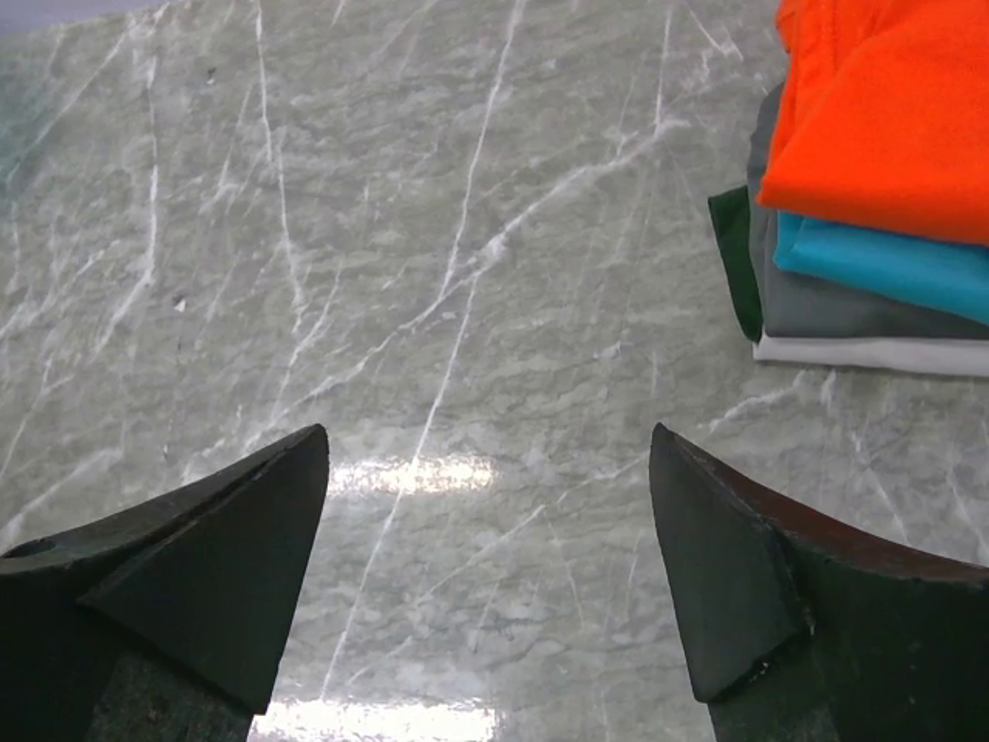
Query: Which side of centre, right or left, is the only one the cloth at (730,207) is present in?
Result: Right.
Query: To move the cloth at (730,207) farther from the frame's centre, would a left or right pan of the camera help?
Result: Left.
